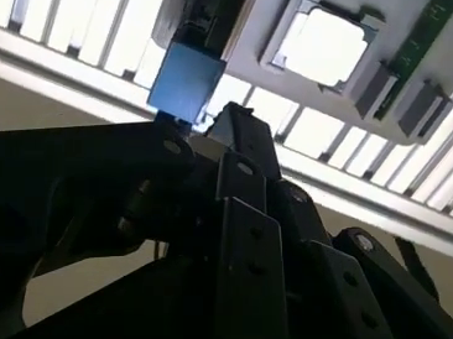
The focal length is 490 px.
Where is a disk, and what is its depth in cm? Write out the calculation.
Location: (185, 83)
Edges: (172, 116), (200, 50)
Span in pixels = √((200 − 172)² + (116 − 50)²) = 72 px
Actual span ≈ 2.6 cm
Distance from the camera = focal length × actual span / span in pixels = 490 × 2.6 / 72 = 17.7 cm
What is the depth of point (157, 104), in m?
0.175
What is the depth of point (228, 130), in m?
0.151
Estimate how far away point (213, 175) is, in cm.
11.8
